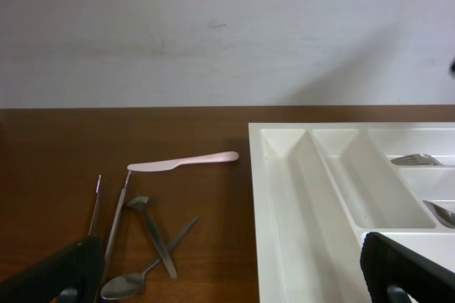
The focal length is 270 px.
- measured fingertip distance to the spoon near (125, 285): 21.6 cm
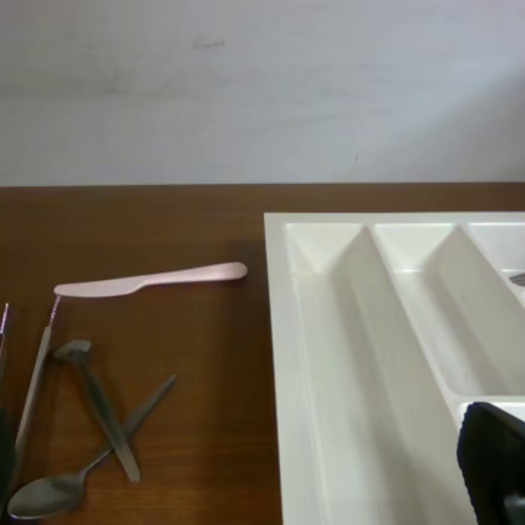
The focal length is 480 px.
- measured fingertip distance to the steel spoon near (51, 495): 21.6 cm
